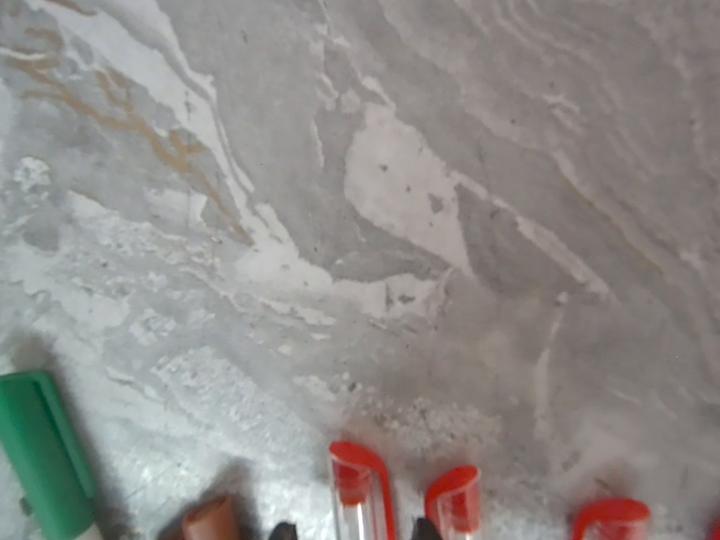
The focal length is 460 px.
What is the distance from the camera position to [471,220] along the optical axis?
0.096m

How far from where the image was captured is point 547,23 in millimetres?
90

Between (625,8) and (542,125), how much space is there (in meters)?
0.024

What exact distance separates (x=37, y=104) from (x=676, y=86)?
13.6 cm

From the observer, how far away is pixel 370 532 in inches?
4.21

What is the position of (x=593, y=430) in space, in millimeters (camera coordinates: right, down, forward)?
(51, 33, 98)

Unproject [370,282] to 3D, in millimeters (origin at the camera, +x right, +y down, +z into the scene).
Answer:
(2, 3, 101)

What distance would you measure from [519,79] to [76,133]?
0.098 meters

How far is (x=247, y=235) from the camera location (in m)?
0.103

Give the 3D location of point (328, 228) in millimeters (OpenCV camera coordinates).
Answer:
(-7, -8, 100)

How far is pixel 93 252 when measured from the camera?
0.108 meters

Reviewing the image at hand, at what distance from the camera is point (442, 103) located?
9.5cm

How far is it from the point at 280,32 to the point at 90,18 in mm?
44

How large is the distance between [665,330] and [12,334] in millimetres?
152

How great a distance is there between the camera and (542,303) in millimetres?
97

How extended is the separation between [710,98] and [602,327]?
0.045 m

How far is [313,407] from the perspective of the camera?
4.16 inches

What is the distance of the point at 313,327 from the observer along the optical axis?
0.340 feet
